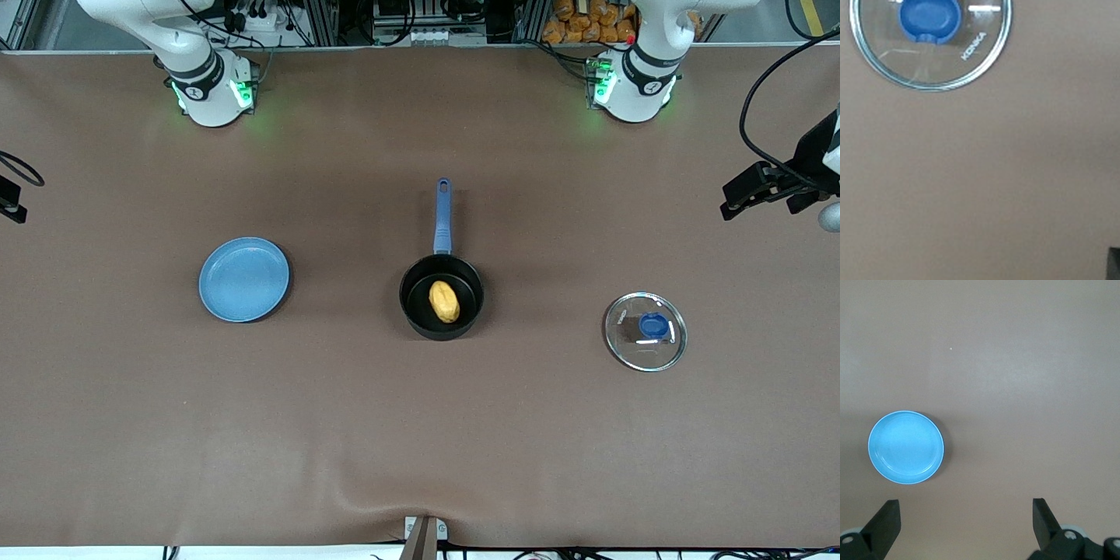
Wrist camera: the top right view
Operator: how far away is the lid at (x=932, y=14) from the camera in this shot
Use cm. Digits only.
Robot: 52.7
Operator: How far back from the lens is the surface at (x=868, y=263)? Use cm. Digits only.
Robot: 65.9
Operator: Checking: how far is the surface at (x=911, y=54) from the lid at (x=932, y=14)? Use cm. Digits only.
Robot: 7.7
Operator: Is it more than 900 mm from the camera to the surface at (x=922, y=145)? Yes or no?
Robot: No.
